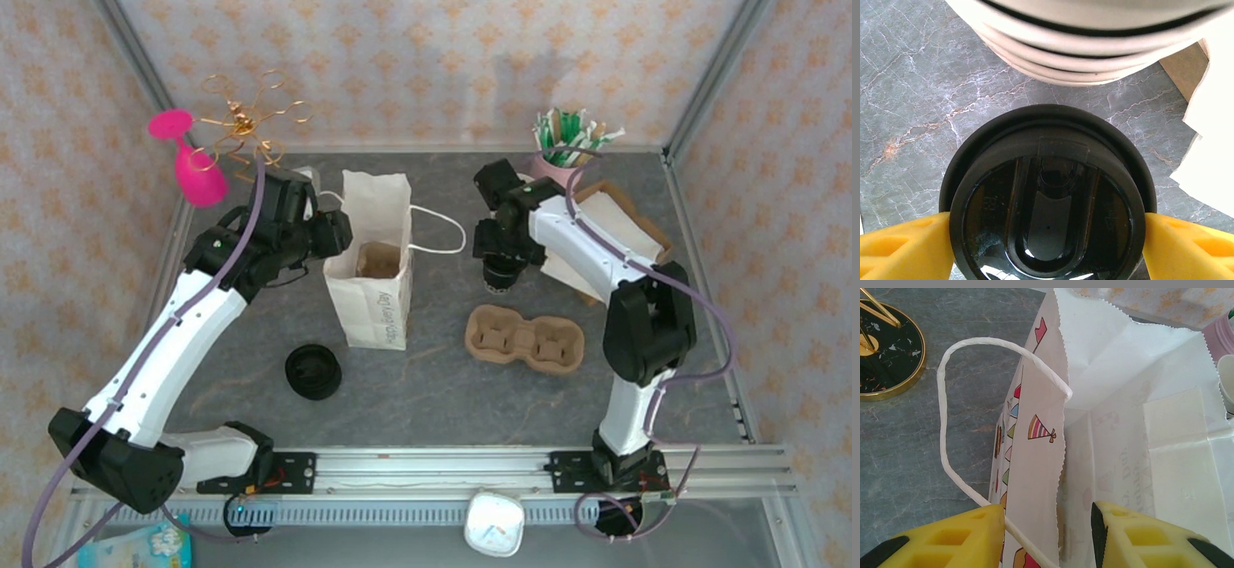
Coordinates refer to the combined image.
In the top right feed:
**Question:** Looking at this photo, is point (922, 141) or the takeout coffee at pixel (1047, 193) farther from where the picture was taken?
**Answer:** point (922, 141)

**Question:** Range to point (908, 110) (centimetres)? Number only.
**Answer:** 19.8

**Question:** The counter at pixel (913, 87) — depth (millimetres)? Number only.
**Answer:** 195

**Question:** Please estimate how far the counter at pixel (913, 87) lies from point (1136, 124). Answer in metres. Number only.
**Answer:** 0.194

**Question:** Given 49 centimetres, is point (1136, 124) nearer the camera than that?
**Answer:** yes

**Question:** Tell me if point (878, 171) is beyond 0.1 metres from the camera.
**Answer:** yes

